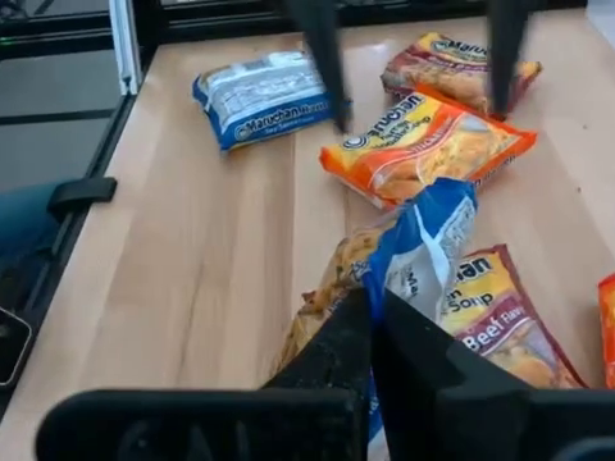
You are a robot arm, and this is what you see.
nearer item, the point at x=205, y=87 vs the point at x=62, y=428: The point at x=62, y=428
nearer item, the point at x=167, y=122 vs the point at x=504, y=132: The point at x=504, y=132
nearer item, the point at x=513, y=85 vs the point at x=556, y=327: The point at x=513, y=85
the point at x=415, y=334 depth value: 3 inches
distance between the point at x=205, y=87 and the point at x=556, y=327: 14 inches
spatial distance the point at x=415, y=334 to the point at x=167, y=122: 17 inches
